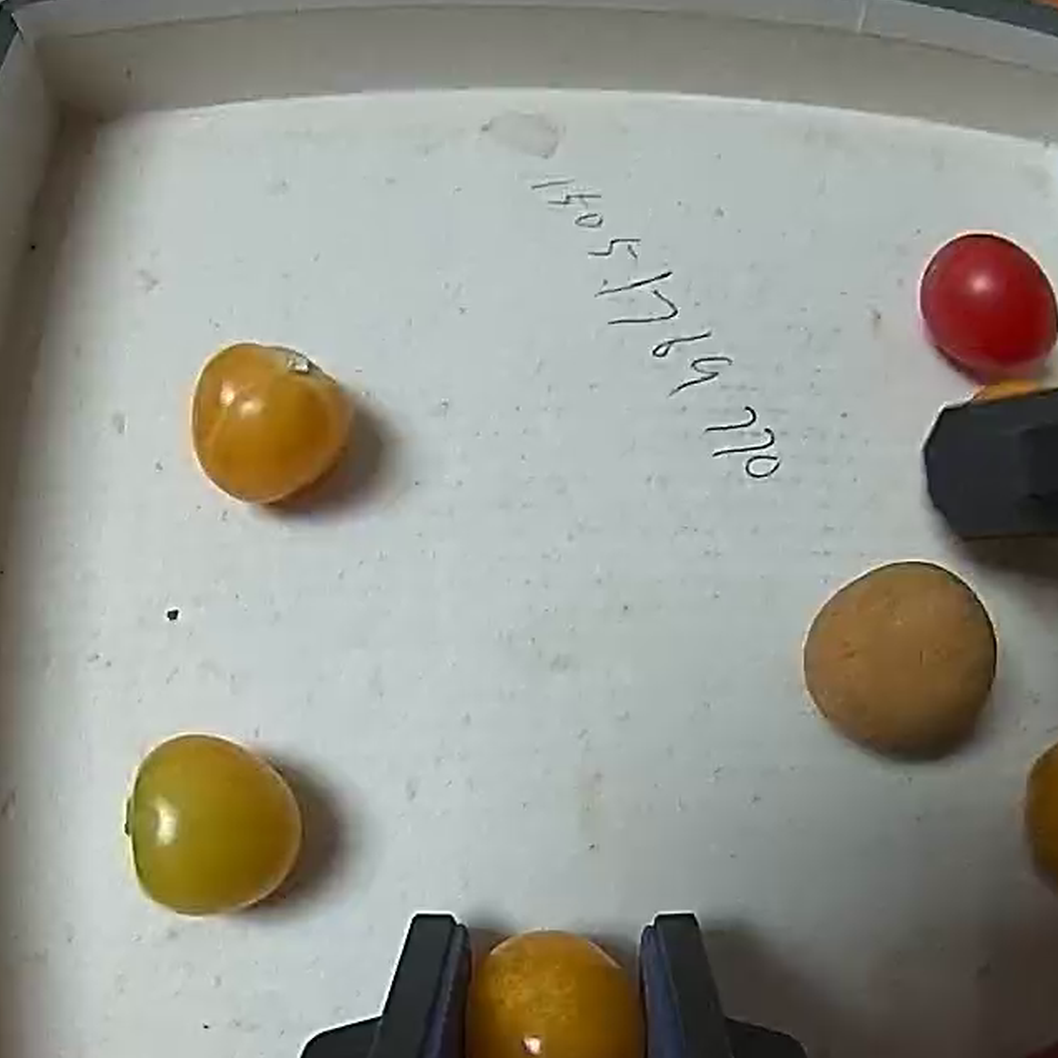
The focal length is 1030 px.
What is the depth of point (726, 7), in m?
0.148
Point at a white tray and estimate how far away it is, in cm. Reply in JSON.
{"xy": [515, 668], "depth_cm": 13.8}
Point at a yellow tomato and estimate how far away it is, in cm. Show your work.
Pixel: (266, 421)
Edge pixels: (221, 487), (306, 358)
Apparent size = sqrt((306 - 221)^2 + (487 - 358)^2) = 154 px
Actual size ≈ 2.0 cm
Depth = focal length * actual size / apparent size = 1030 * 2.0 / 154 = 13.4 cm
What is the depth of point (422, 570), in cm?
14.0
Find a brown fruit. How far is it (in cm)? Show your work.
Pixel: (902, 653)
Edge pixels: (861, 742), (941, 569)
Apparent size = sqrt((941 - 861)^2 + (742 - 569)^2) = 191 px
Actual size ≈ 2.4 cm
Depth = focal length * actual size / apparent size = 1030 * 2.4 / 191 = 12.9 cm
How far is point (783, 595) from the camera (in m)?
0.143
